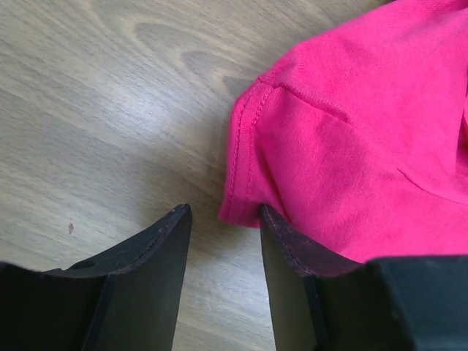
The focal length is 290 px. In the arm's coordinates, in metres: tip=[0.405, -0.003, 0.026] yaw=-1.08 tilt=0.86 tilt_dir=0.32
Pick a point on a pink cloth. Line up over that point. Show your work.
Pink cloth: at (348, 139)
Going straight down, the gripper lands at: (224, 210)
Offset right in the image ≈ 0.055 m
Offset up in the image ≈ 0.035 m
Image right, in the arm's axes = (cos(yaw), sin(yaw)) = (cos(-1.08), sin(-1.08)) = (0.471, -0.882)
Image up, in the arm's axes = (-sin(yaw), cos(yaw)) = (0.882, 0.471)
Move = offset right · image right + offset up · image up = 0.055 · (0.471, -0.882) + 0.035 · (0.882, 0.471) = (0.057, -0.032) m
New position = tip + move = (0.405, -0.003) + (0.057, -0.032) = (0.462, -0.035) m
Distance to move = √(0.057² + (-0.032)²) = 0.065 m
Lined up before moving (within 0.02 m)? 0.065 ≥ 0.02, so no
